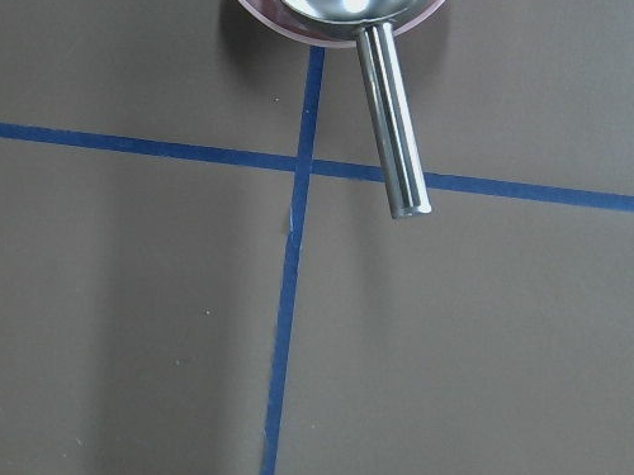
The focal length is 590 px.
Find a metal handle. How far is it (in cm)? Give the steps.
Position in the image: (393, 124)
Edges: (372, 26), (412, 215)
Size in the image = sqrt((412 - 372)^2 + (215 - 26)^2) = 193 px
True size: about 9.3 cm
Distance from the camera = focal length * true size / size in the image = 590 * 9.3 / 193 = 28.4 cm
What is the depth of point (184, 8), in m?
0.390
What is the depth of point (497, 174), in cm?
37.7
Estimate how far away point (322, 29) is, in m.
0.298
